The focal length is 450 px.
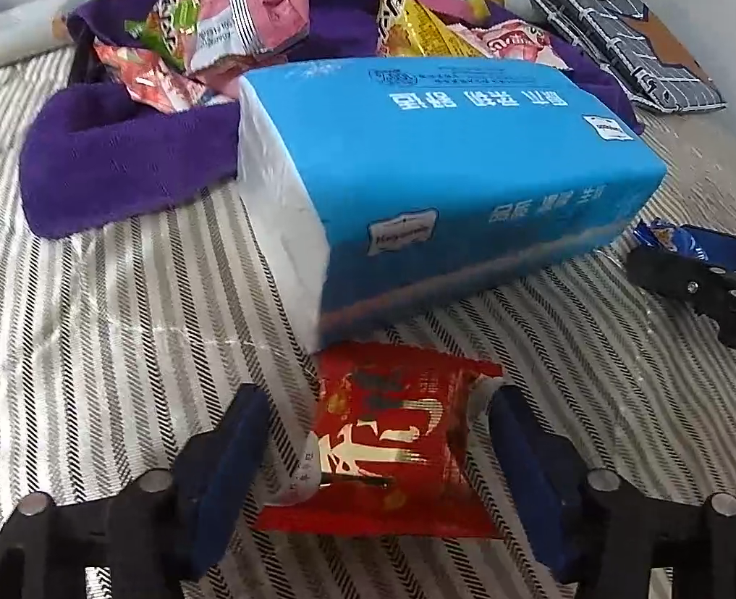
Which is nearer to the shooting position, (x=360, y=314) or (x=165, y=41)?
(x=360, y=314)

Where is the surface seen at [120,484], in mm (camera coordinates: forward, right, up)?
(104, -70, -53)

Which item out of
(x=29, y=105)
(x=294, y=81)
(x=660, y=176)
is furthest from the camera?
(x=29, y=105)

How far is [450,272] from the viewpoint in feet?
0.44

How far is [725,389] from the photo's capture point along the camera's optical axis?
0.511 ft

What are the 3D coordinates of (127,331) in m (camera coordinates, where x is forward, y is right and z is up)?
(0.133, -0.080, -0.011)

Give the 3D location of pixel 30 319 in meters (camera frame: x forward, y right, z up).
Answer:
(0.128, -0.123, -0.009)

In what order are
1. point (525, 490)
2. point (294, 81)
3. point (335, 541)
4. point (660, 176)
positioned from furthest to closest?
point (660, 176)
point (294, 81)
point (335, 541)
point (525, 490)

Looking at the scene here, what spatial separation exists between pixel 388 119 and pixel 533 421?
0.09m

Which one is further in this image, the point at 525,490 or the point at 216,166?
the point at 216,166

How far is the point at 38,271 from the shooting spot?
0.14 metres

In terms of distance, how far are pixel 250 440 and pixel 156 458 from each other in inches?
1.37

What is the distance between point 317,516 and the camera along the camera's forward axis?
92 mm

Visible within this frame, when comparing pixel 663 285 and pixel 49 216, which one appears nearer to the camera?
pixel 49 216

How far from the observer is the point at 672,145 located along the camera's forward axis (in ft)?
0.97

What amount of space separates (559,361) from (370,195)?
98 millimetres

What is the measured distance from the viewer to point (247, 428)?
0.10 m

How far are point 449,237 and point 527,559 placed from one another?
0.10 m

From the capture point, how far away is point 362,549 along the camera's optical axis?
0.11 m

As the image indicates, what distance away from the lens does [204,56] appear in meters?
0.16

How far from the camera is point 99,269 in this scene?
0.476 ft

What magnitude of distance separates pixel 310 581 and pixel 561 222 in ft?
0.45

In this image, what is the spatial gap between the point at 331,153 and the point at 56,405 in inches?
4.55
